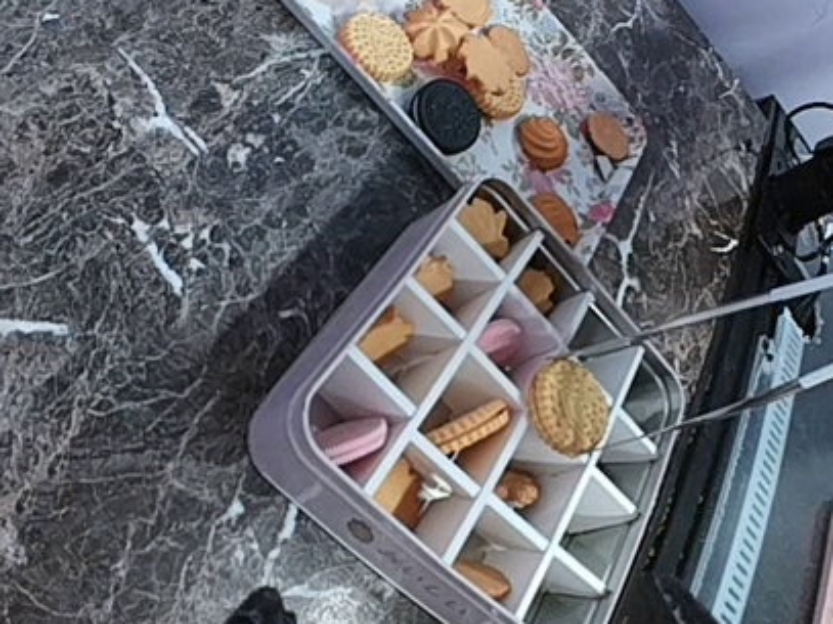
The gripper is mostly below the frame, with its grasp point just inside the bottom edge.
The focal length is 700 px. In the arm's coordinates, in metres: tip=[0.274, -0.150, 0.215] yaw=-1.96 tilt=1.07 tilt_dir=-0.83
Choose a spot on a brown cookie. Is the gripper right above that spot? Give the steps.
Brown cookie: at (502, 37)
Spot straight below the gripper: (149, 586)
Error right in the image ≈ 0.180 m
Error up in the image ≈ 0.367 m
Image right, in the arm's axes = (cos(yaw), sin(yaw)) = (cos(-1.96), sin(-1.96)) = (-0.379, -0.925)
Image up, in the arm's axes = (-sin(yaw), cos(yaw)) = (0.925, -0.379)
Move = error right × image right + error up × image up = 0.180 × (-0.379, -0.925) + 0.367 × (0.925, -0.379) = (0.271, -0.306) m
Target = tip + move = (0.274, -0.150) + (0.271, -0.306) = (0.545, -0.456) m
Length of the move = √(0.271² + (-0.306)²) = 0.409 m
Lined up (within 0.02 m)? 0.409 ≥ 0.02, so no
